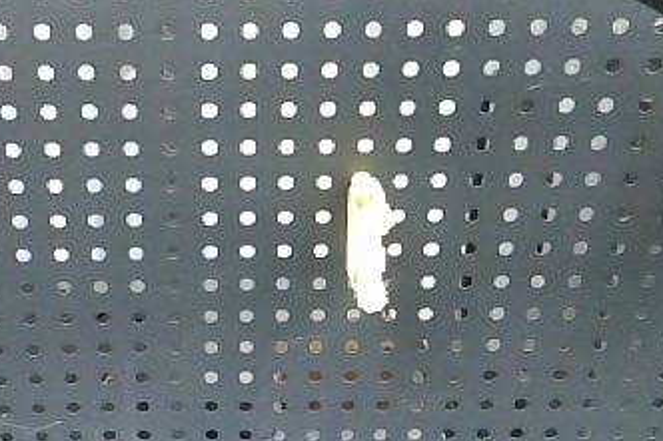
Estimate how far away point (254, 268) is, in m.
0.424
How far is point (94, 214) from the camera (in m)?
0.408
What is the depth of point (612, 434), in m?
0.462
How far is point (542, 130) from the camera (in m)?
0.398
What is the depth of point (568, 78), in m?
0.390
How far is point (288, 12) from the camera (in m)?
0.373
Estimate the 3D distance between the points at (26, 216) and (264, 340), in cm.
11.7
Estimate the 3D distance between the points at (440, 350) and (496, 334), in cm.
2.6
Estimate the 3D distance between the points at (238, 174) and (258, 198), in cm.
1.4
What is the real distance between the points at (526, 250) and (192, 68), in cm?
16.2
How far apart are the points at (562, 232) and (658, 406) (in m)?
0.104
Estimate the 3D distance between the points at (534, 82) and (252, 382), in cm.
17.6
